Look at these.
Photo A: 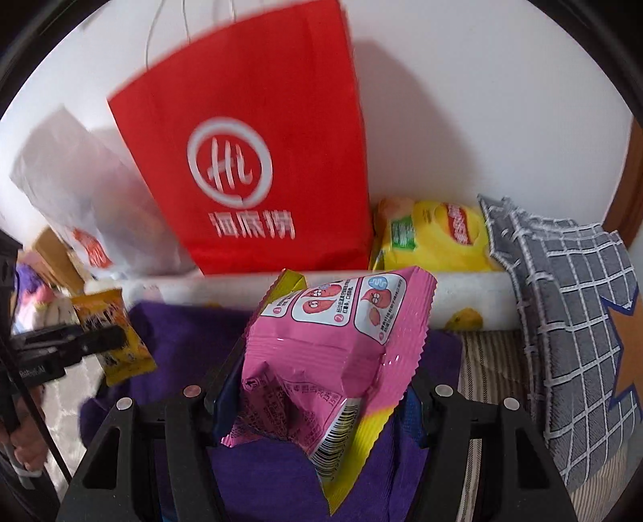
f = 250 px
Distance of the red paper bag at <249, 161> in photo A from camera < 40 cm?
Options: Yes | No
Yes
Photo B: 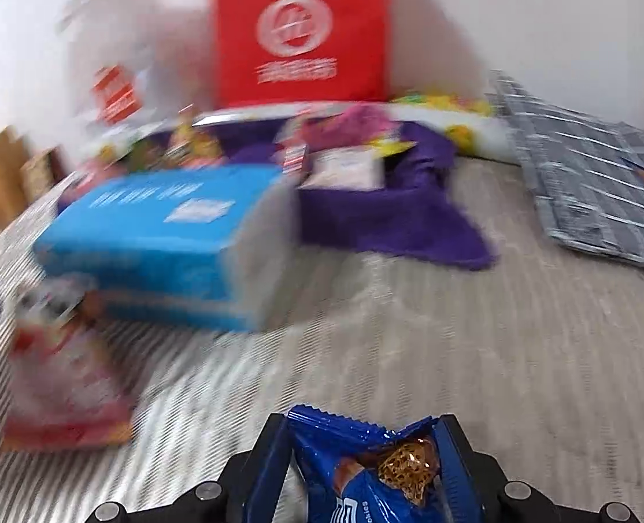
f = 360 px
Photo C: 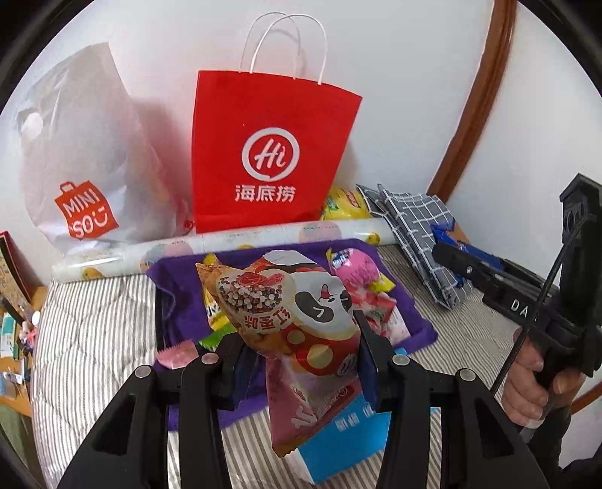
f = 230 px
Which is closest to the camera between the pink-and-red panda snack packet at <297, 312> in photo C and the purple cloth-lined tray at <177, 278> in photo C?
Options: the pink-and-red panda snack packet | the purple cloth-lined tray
the pink-and-red panda snack packet
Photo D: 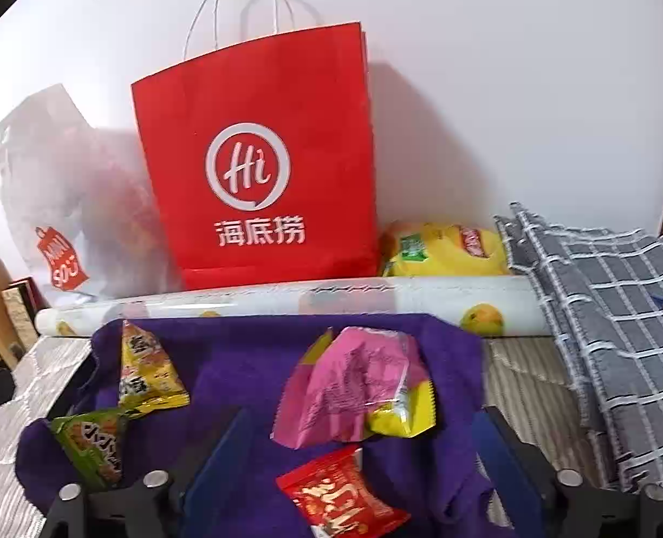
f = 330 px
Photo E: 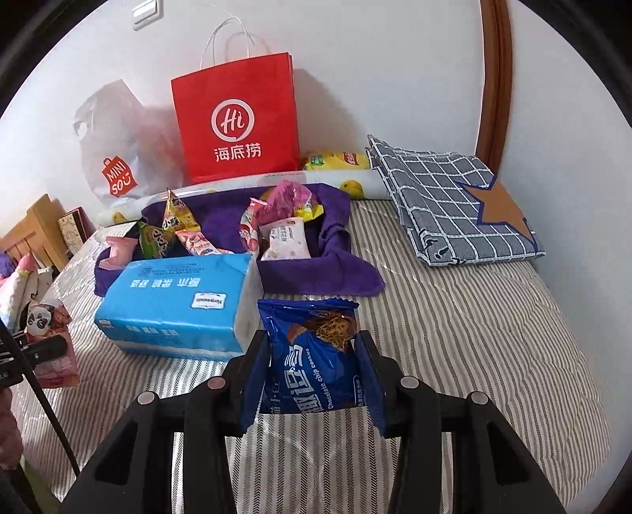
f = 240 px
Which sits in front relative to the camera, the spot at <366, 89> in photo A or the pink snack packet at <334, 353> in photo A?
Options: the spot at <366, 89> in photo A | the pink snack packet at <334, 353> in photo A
the pink snack packet at <334, 353> in photo A
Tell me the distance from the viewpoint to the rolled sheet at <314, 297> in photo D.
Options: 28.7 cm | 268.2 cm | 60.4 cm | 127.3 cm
28.7 cm
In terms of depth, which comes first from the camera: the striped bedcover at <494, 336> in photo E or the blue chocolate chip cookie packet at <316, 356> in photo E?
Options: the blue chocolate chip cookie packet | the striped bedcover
the blue chocolate chip cookie packet
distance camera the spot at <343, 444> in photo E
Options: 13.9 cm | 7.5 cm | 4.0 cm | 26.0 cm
13.9 cm
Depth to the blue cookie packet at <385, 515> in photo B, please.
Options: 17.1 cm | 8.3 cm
8.3 cm
